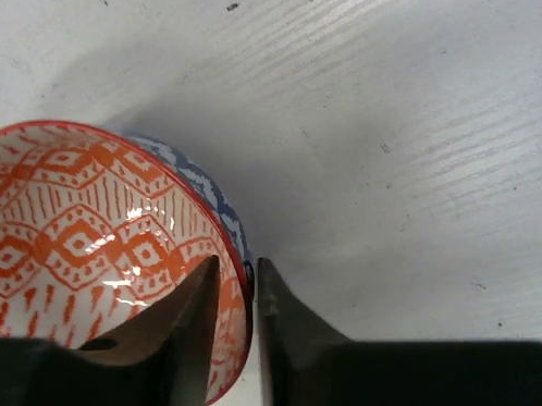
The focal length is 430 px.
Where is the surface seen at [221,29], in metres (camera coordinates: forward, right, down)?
(0.157, -0.018, -0.063)

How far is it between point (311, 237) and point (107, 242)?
0.289 feet

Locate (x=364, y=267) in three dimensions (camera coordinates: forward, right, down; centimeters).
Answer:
(17.6, 3.8, 2.6)

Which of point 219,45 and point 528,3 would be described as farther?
point 219,45

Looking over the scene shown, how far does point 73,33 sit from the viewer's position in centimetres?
17.2

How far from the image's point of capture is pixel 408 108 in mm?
151

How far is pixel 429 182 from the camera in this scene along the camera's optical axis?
0.516ft

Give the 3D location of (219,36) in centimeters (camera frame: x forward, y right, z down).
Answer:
(15.8, -1.9, -6.1)

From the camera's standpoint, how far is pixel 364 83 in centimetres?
15.1

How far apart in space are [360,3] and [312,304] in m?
0.120

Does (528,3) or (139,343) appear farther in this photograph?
(528,3)

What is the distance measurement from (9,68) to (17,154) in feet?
0.192

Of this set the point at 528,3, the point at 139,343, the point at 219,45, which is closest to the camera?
the point at 139,343

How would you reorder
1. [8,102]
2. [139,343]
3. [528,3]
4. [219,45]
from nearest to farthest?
[139,343]
[528,3]
[219,45]
[8,102]

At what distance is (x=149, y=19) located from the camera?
0.162 m

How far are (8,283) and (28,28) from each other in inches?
4.17

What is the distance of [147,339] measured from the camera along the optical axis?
0.077 meters

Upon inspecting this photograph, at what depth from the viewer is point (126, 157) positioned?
0.163 meters

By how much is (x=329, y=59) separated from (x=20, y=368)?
0.141 meters

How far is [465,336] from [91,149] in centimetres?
16.7

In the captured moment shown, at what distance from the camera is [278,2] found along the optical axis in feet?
0.489

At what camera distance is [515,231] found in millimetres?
156

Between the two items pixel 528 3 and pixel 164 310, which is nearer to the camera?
pixel 164 310
